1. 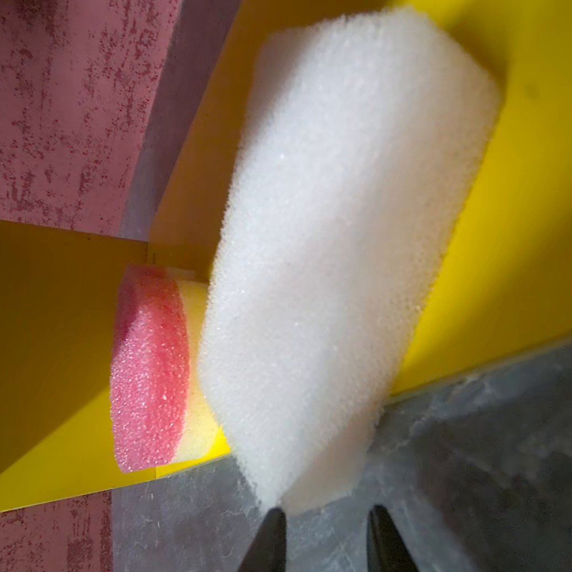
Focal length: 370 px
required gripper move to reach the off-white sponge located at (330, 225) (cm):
0.4 to the right, then 6.6 up, then 2.6 forward
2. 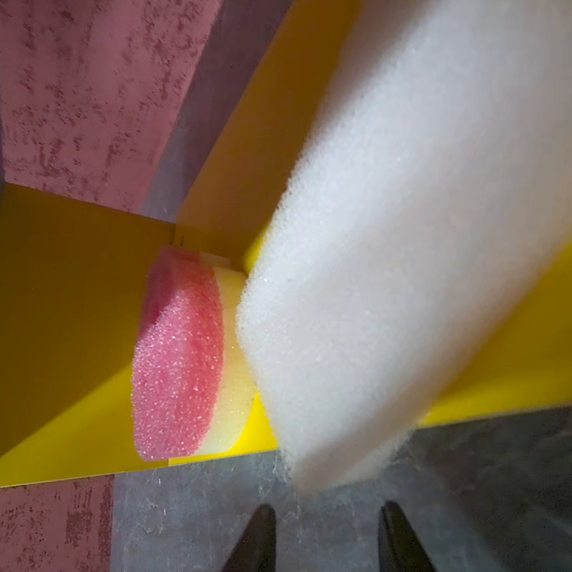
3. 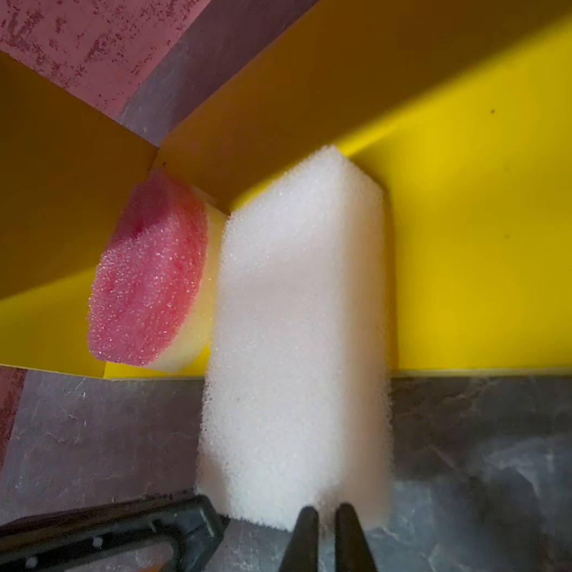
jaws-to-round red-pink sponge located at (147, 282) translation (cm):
8.0 to the left, then 2.1 up, then 10.6 forward
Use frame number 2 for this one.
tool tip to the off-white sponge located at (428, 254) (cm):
7.0
